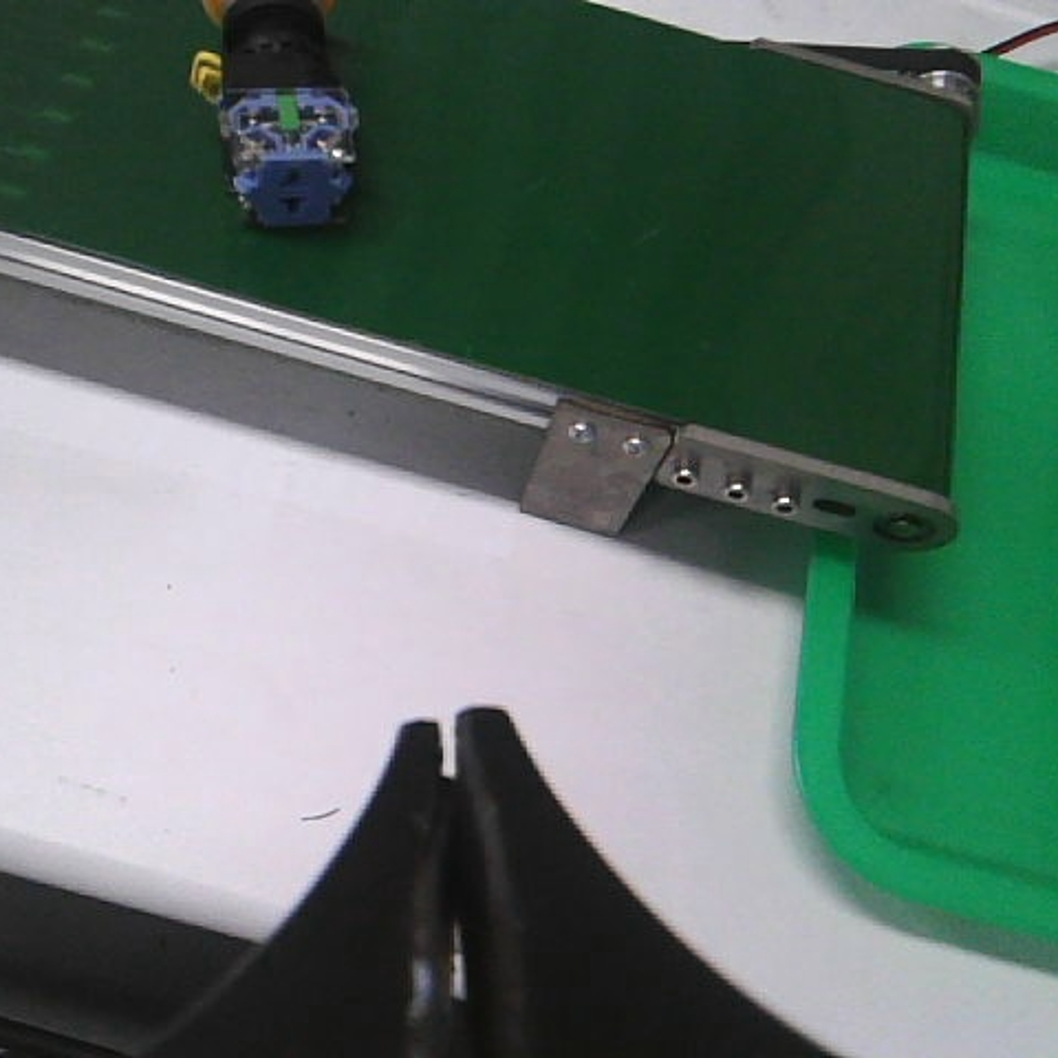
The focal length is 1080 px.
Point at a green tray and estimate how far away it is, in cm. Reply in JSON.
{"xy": [981, 728], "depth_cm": 34.1}
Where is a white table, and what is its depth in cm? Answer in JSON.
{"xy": [76, 596], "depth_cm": 32.7}
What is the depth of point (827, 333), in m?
0.315
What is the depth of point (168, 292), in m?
0.302
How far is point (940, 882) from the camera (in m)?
0.295
